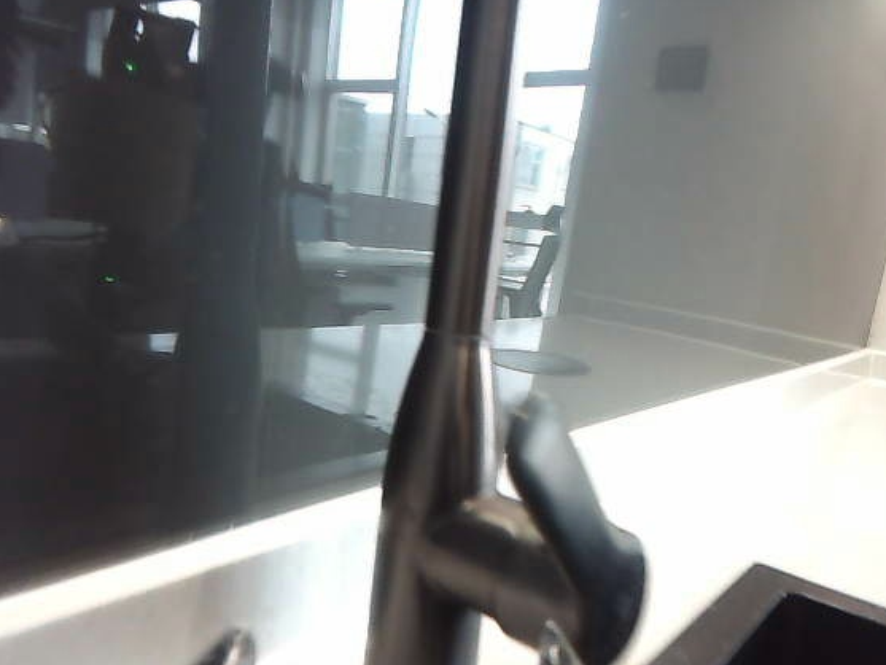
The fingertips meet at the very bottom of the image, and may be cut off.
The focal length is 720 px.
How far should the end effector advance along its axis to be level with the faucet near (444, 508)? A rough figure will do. About 12 cm, forward only.
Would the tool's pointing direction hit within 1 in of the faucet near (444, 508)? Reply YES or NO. NO
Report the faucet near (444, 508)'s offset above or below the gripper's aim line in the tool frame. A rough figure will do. It's 8 cm down.
